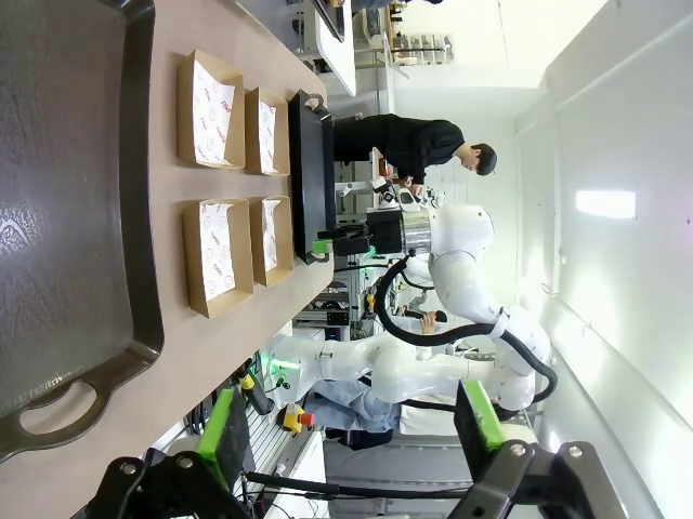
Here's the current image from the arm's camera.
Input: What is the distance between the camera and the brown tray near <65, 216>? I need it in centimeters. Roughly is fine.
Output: roughly 27 cm
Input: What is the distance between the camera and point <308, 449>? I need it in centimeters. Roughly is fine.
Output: roughly 124 cm
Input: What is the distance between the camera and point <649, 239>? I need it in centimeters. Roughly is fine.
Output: roughly 224 cm
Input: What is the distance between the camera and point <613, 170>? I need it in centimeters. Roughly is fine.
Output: roughly 269 cm
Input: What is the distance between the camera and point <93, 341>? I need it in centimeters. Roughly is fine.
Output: roughly 30 cm
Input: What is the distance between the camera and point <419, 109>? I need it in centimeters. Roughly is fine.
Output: roughly 425 cm
